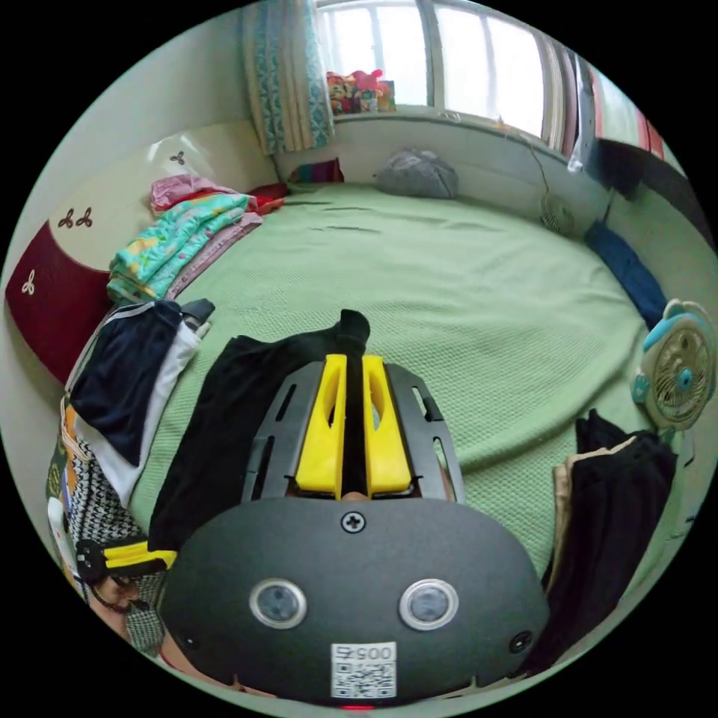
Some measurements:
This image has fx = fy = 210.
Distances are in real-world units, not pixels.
Distance, pixel (210, 221) to pixel (544, 393)? Tell me briefly.

Close to 90.2 centimetres.

Can you tell how far pixel (523, 419) is from the camera? Tell me briefly.

Roughly 21.0 centimetres.

More than 40 centimetres between the camera and pixel (544, 393)? (Y/N)

N

